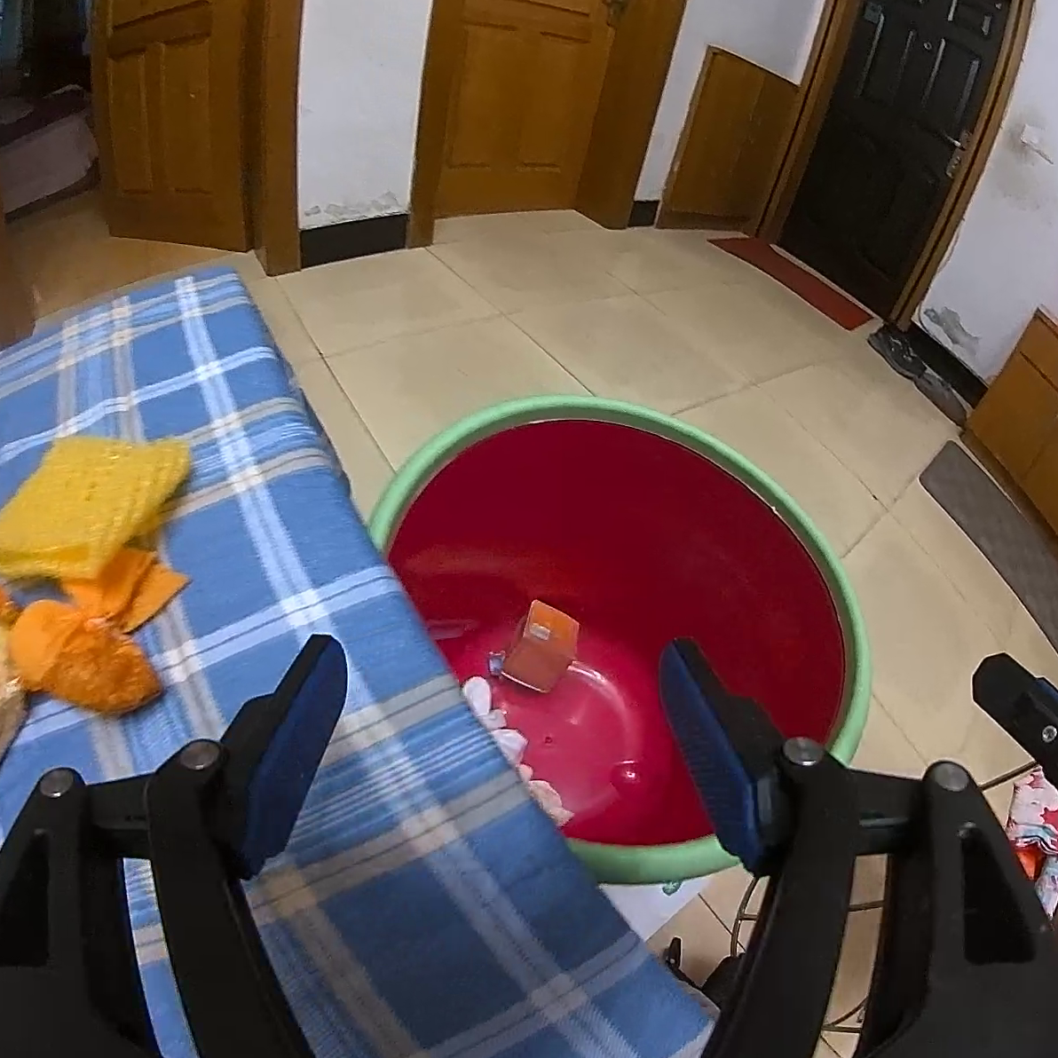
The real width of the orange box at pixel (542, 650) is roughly 4.7 centimeters.
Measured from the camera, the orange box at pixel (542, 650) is 41.2 centimeters away.
